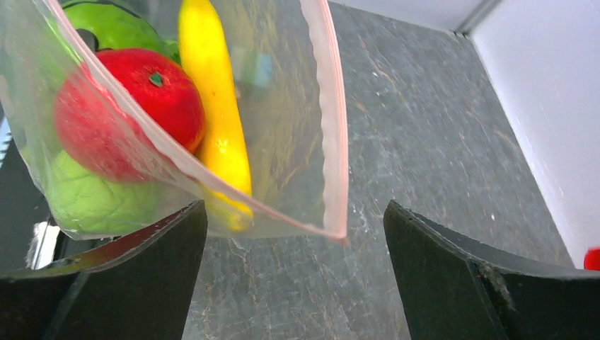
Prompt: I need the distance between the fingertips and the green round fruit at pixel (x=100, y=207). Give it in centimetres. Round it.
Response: 11cm

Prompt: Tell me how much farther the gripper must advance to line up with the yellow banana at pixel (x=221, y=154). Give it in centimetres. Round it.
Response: 4cm

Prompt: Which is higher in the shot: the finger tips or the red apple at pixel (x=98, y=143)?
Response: the red apple at pixel (x=98, y=143)

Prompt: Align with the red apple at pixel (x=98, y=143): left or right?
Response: left

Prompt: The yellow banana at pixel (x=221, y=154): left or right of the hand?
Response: left

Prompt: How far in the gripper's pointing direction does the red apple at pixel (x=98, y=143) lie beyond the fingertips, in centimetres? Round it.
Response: 2cm

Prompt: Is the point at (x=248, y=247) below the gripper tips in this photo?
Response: yes

